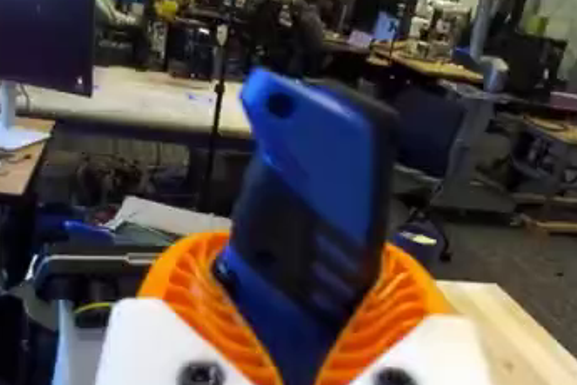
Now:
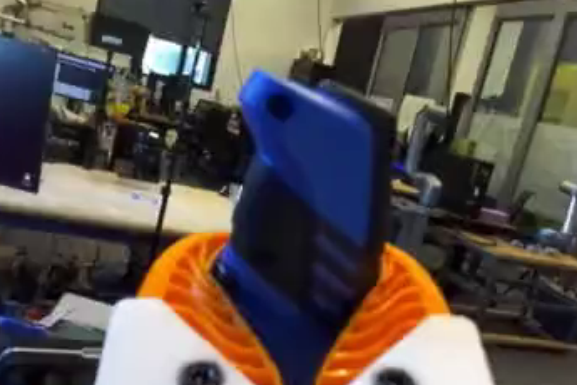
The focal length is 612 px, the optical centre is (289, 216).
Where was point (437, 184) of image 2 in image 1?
[503, 68]
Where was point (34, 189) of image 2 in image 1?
[89, 94]
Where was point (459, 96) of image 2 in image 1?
out of view
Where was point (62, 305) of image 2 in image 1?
[125, 208]
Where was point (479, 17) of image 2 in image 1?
out of view
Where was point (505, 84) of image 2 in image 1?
out of view
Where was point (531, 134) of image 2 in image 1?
out of view
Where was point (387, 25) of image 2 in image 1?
out of view
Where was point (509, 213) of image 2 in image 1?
out of view
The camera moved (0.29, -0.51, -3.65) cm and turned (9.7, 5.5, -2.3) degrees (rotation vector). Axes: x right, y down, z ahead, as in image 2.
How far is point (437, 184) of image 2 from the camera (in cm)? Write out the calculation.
Match in image 1: (503, 68)
Lens distortion: small
With the camera's turn undone = (503, 68) rotated by (-9.7, -5.5, 2.3) degrees = (438, 184)
Disparity in x = 438 - 437 = 1 px, too small to triangulate
Estimated depth: about 442.6 cm
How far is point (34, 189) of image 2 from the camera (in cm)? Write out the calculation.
Match in image 1: (89, 94)
Lens distortion: small
With the camera's turn undone = (89, 94) rotated by (-9.7, -5.5, 2.3) degrees = (30, 188)
Disparity in x = 30 - 34 = -4 px, too small to triangulate
Estimated depth: about 157.9 cm
